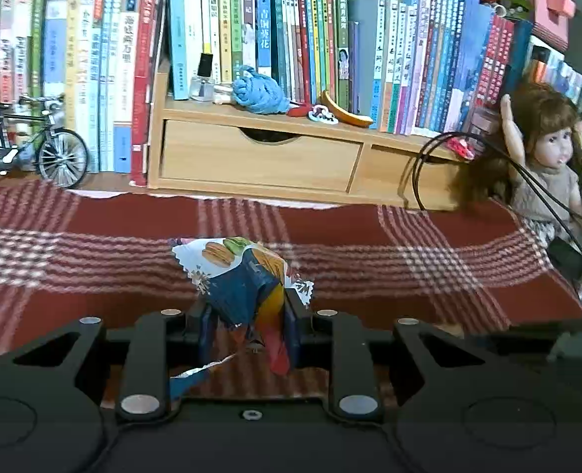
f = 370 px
Estimate depth: the doll at <545, 156>.
=> It's 400 mm away.
Could you tell me how far apart the spot at <420, 58> and the red plaid cloth at <5, 251> really are?
=> Close to 499 mm.
What's the camera's distance to the crumpled colourful snack wrapper at <242, 283>?
=> Roughly 132 mm from the viewpoint.
In three-dimensional space, how far apart are the crumpled colourful snack wrapper at <242, 283> and the doll at <545, 156>?
=> Around 462 mm.
Tell me the depth offset from the red plaid cloth at <5, 251> to the model bicycle at <19, 145>.
=> The model bicycle at <19, 145> is farther by 97 mm.
What's the length of the vector from the model bicycle at <19, 145> to the spot at <330, 258>?
=> About 358 mm, straight-line.
In this image, is the spot at <330, 258> over 800 mm away from the camera?
=> no
